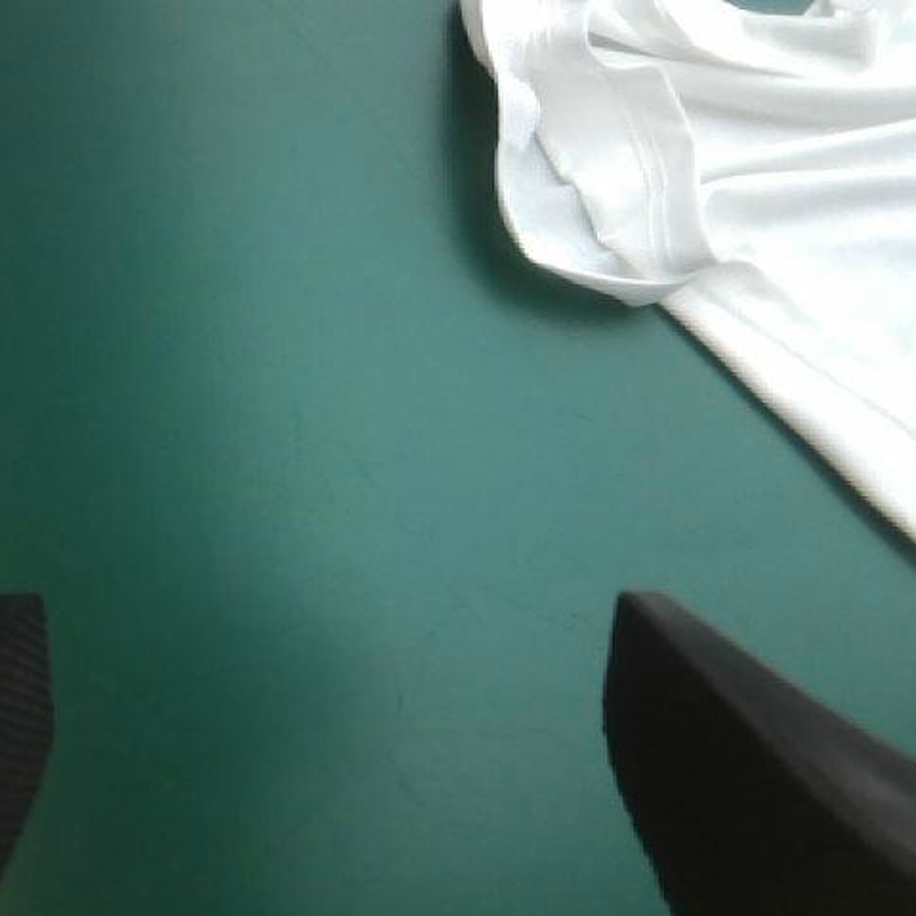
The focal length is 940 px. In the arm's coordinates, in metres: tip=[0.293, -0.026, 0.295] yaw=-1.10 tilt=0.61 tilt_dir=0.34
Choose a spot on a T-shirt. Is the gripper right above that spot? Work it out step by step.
T-shirt: at (754, 172)
Going straight down, the gripper lands at: (280, 649)
Error right in the image ~ 0.198 m
Error up in the image ~ 0.186 m
Image right, in the arm's axes = (cos(yaw), sin(yaw)) = (cos(-1.10), sin(-1.10)) = (0.454, -0.891)
Image up, in the arm's axes = (-sin(yaw), cos(yaw)) = (0.891, 0.454)
Move = error right * image right + error up * image up = 0.198 * (0.454, -0.891) + 0.186 * (0.891, 0.454) = (0.256, -0.092) m
New position = tip + move = (0.293, -0.026) + (0.256, -0.092) = (0.549, -0.118) m
Length of the move = sqrt(0.256**2 + (-0.092)**2) = 0.272 m
Lined up (within 0.02 m)? 0.272 >= 0.02, so no
